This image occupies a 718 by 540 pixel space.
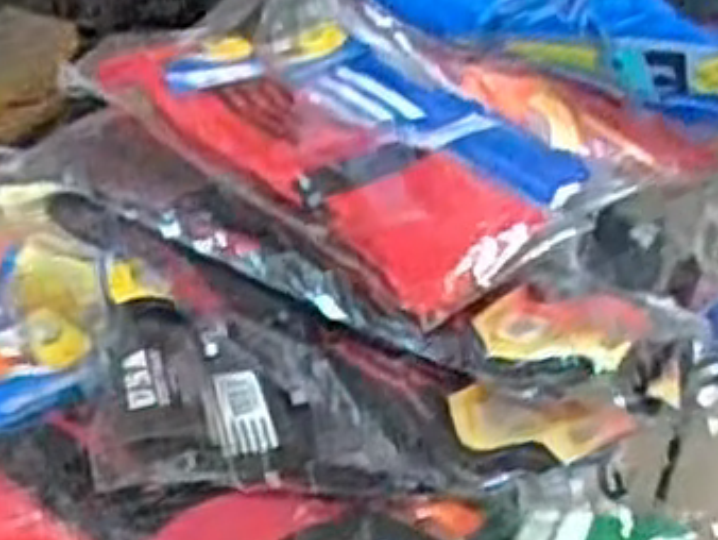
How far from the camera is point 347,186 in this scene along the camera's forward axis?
26.10 inches

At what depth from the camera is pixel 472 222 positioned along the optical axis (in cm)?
66.2

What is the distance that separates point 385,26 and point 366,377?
1.176 ft

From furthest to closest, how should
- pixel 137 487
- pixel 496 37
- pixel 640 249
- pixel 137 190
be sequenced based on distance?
1. pixel 496 37
2. pixel 640 249
3. pixel 137 190
4. pixel 137 487

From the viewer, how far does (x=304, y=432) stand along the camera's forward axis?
595 millimetres

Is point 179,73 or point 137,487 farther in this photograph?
point 179,73

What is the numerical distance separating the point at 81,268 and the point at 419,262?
0.167m

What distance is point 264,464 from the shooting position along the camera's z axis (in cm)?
57.4

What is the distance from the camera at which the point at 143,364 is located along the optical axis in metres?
0.607

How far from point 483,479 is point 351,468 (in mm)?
53

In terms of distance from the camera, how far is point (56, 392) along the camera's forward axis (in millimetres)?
623

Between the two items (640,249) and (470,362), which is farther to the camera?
(640,249)

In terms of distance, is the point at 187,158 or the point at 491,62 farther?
the point at 491,62

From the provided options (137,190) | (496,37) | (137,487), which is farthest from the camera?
(496,37)

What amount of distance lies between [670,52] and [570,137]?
0.276ft

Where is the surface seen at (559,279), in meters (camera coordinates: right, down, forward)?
(0.092, 0.004, 0.697)

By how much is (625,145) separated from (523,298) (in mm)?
274

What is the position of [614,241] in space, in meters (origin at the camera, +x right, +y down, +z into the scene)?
(0.124, -0.014, 0.738)

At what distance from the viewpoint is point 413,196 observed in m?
0.660

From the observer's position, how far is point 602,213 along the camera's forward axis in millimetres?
718

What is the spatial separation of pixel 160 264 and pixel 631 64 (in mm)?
341

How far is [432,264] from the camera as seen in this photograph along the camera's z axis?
2.101ft

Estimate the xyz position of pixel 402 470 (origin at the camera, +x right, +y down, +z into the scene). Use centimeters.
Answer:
(1.7, 7.8, 58.9)
